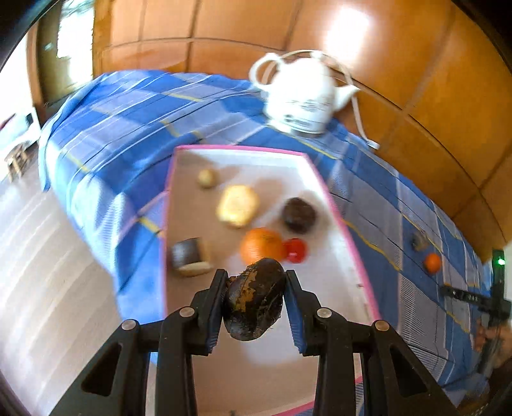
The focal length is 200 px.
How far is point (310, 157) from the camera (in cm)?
33.9
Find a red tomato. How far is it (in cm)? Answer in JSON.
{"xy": [296, 247], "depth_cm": 18.5}
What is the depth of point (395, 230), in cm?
28.7
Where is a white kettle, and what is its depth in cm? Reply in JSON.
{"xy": [304, 96], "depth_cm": 31.3}
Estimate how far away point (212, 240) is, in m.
0.196
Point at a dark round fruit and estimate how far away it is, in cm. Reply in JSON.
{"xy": [299, 215], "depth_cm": 20.7}
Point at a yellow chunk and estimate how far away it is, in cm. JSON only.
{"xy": [237, 207], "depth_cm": 19.8}
